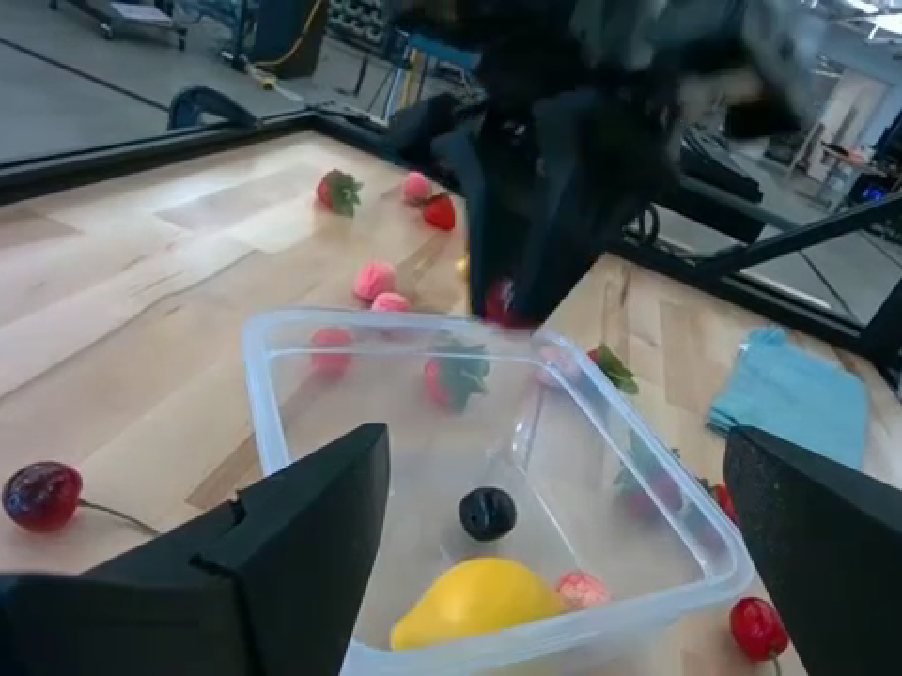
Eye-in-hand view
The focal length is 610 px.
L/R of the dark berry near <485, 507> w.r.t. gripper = Left.
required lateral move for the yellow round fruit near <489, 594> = Left.
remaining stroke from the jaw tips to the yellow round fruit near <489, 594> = 7 cm.
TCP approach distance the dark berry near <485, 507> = 15 cm.
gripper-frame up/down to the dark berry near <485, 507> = 12 cm down.
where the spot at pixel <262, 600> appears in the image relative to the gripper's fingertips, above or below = Below.
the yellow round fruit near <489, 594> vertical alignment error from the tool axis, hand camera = 10 cm down.
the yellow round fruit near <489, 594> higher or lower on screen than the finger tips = Lower.
